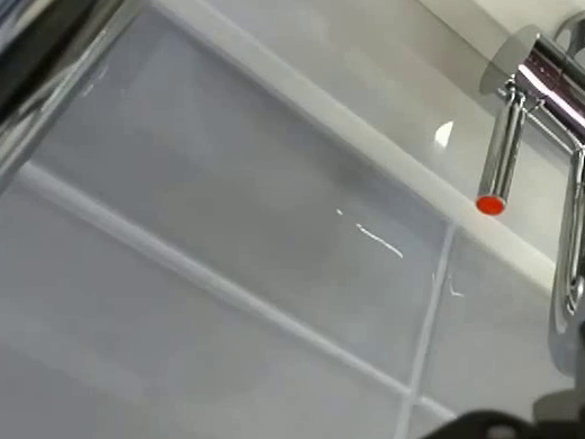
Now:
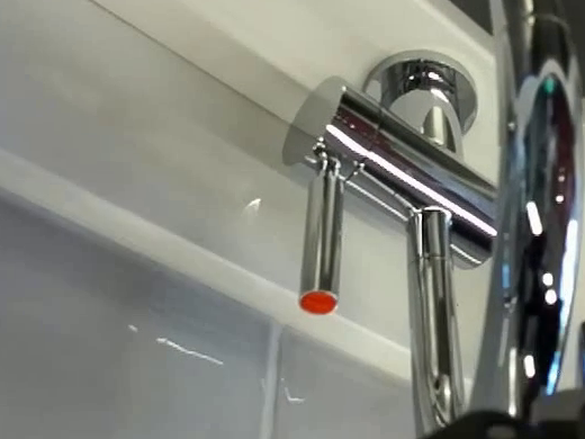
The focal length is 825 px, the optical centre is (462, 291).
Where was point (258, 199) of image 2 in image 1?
[452, 121]
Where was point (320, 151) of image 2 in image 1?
[510, 86]
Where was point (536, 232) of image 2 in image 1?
out of view
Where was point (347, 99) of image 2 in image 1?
[539, 45]
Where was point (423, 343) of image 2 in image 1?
[567, 258]
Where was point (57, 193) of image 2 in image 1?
[307, 94]
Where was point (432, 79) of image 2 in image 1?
out of view
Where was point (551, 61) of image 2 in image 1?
out of view
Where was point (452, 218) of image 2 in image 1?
out of view
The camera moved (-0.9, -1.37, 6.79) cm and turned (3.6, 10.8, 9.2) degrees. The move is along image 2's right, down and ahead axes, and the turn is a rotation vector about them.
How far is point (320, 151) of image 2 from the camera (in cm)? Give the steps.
Same point in image 1: (510, 86)
Lens distortion: small
Without the rotation = (510, 86) rotated by (-3.6, -10.8, -9.2) degrees = (326, 146)
Parallax in x = 326 - 320 = 6 px, too small to triangulate
Depth by eye ~ 30.4 cm
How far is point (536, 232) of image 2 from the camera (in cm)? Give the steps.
Same point in image 1: out of view, so can't triangulate
Depth by eye ~ 15.9 cm
